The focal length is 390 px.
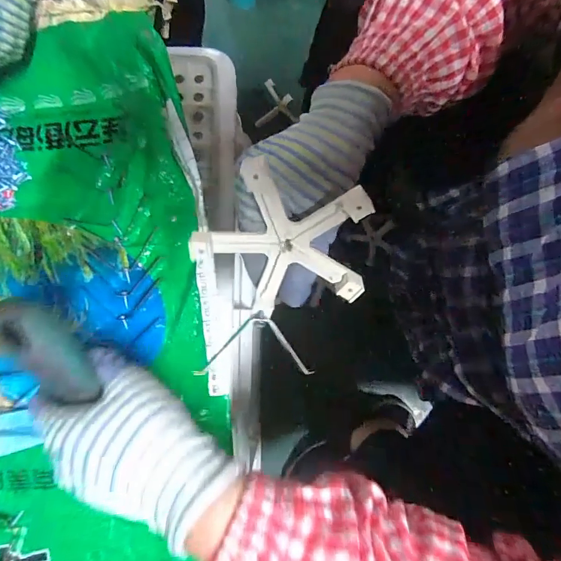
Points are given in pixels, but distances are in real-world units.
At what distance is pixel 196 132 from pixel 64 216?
0.493ft

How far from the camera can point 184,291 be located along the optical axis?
14.17 inches

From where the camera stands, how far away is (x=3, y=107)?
384 millimetres

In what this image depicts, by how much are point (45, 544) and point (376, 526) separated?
0.933ft

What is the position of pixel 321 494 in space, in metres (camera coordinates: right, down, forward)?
(0.024, 0.124, 0.248)

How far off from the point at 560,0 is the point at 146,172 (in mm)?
353

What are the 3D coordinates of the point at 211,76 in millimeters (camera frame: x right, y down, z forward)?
(-73, -216, 389)

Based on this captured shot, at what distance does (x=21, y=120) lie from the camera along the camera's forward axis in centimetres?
38.4

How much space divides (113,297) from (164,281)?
4.8 cm

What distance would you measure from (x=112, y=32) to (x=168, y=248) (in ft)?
0.705

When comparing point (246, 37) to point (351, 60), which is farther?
point (246, 37)

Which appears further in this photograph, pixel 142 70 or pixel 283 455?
pixel 283 455

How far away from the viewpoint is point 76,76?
1.227 feet

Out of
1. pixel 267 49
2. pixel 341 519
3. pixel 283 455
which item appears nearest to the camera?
pixel 341 519

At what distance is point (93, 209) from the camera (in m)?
0.373

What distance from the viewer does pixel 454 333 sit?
420 mm

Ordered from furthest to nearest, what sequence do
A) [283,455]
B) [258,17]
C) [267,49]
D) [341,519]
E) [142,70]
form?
[267,49] → [258,17] → [283,455] → [142,70] → [341,519]

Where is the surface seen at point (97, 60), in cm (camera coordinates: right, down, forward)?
(-18.0, -21.7, 36.3)

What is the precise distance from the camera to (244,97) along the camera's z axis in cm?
109.3

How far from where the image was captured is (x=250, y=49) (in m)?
0.961

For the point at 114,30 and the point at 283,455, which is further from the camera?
the point at 283,455

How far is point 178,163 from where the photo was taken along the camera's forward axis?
0.359m

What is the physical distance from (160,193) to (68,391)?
18.5 centimetres
